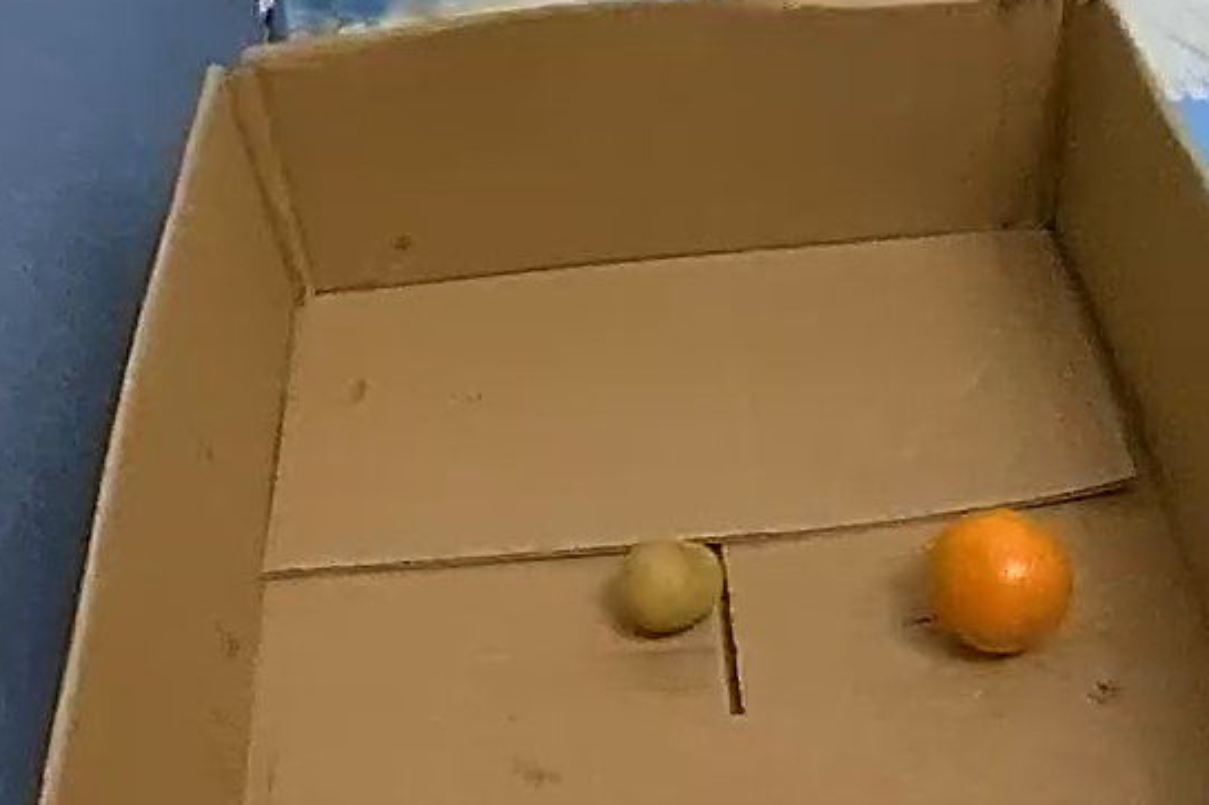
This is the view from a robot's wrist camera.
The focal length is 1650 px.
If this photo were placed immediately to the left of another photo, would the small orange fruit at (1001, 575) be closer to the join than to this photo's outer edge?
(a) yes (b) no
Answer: a
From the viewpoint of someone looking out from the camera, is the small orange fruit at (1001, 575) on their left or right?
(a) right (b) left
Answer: a
